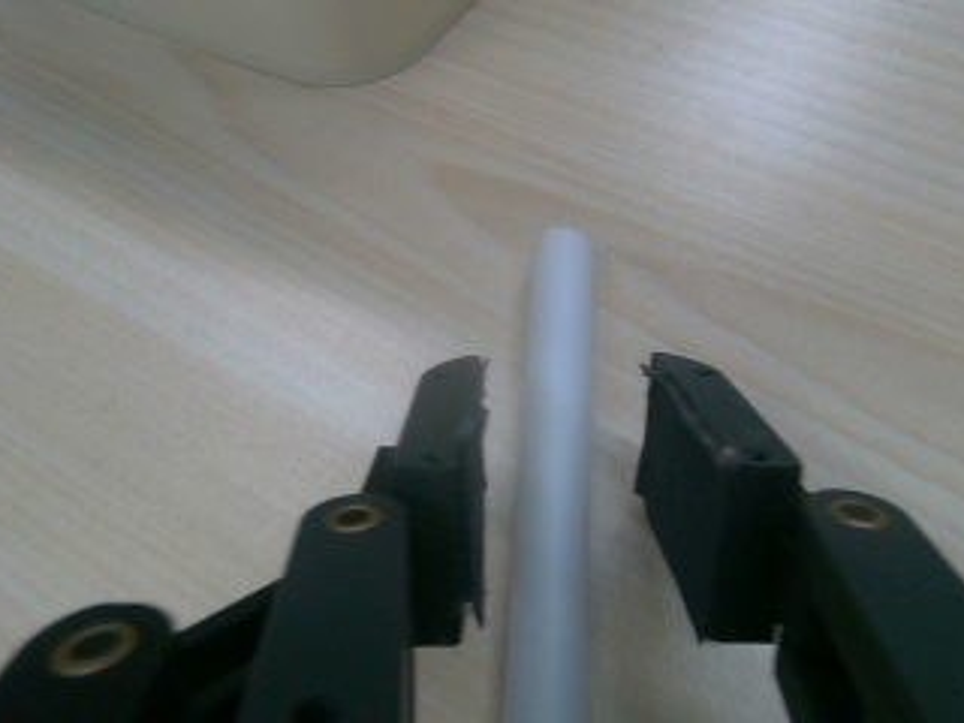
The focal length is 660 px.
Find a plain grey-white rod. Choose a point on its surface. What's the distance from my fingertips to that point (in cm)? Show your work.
Where the fingertips would meet: pixel (556, 399), depth ≈ 11.2 cm
Plain grey-white rod: pixel (552, 420), depth ≈ 12.2 cm
Forward = object depth - fingertip depth = 12.2 - 11.2 = 1.0 cm
Right of the fingertips ≈ 0.0 cm
Down from the fingertips ≈ 0.4 cm
Distance = √(forward² + right² + down²) = √(1.0² + 0.0² + 0.4²) = 1.1 cm
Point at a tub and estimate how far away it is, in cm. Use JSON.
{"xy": [320, 37], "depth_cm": 15.6}
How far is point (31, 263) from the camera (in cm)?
14.5
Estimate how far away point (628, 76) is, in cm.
16.9
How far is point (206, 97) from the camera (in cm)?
16.9
